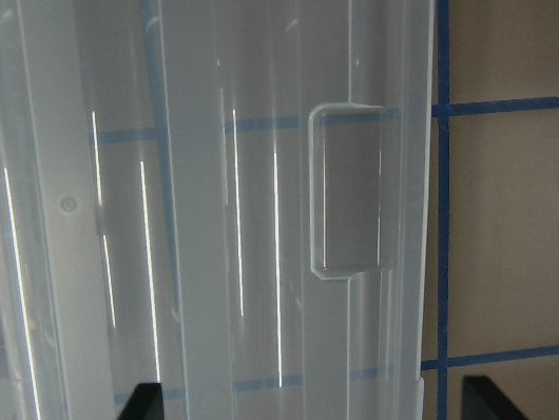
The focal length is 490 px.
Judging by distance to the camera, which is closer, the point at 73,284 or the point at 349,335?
the point at 73,284

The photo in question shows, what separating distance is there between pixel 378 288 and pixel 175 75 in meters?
0.258

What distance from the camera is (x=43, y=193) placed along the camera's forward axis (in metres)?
0.403

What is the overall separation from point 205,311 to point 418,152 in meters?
0.236

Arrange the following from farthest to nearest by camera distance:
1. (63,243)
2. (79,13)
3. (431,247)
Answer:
1. (431,247)
2. (63,243)
3. (79,13)

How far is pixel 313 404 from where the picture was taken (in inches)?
18.47

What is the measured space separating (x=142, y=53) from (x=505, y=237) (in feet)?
1.174

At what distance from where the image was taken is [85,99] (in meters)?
0.393

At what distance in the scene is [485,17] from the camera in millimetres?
414

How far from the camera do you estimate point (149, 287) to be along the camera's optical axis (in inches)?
16.90

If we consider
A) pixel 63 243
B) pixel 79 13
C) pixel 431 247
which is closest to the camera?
pixel 79 13

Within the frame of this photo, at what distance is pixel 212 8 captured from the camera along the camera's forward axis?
39.1 cm

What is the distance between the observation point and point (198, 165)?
413mm

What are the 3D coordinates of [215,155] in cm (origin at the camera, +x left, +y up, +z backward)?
(5.4, 4.6, -41.3)

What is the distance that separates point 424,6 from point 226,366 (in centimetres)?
35.8

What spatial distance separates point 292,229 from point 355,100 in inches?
4.84

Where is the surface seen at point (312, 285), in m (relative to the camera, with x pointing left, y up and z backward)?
(-0.030, -0.069, -0.445)

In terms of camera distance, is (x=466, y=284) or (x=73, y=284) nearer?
(x=73, y=284)

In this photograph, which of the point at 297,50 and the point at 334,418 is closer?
the point at 297,50

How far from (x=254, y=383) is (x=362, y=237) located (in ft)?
0.555

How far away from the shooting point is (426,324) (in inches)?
18.31

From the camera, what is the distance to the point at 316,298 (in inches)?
17.64

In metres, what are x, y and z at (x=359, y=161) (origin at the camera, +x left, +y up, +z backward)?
(-0.069, 0.042, -0.427)
